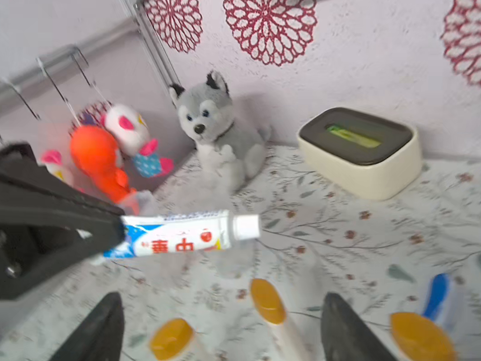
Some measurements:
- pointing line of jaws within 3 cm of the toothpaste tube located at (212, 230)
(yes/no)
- yes
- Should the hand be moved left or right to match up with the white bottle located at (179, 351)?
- left
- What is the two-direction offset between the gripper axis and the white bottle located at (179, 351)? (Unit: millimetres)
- 43 mm to the left and 214 mm down
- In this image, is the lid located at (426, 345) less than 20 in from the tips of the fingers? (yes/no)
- yes
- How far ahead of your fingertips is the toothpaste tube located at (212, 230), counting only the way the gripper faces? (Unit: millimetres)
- 45 mm
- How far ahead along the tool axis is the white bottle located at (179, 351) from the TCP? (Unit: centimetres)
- 11.4 cm
